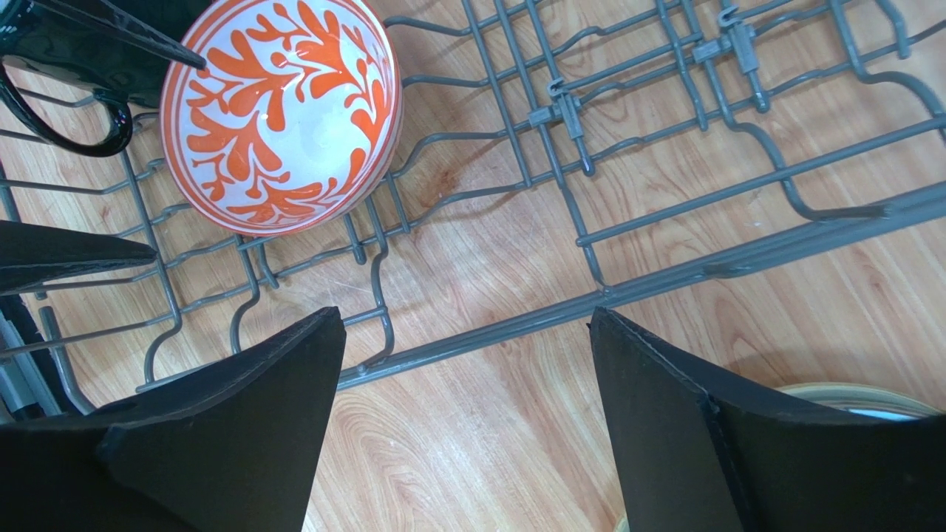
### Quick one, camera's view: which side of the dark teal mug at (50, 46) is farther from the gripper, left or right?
left

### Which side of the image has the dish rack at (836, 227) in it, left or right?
right

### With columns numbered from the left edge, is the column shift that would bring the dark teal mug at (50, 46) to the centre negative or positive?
positive

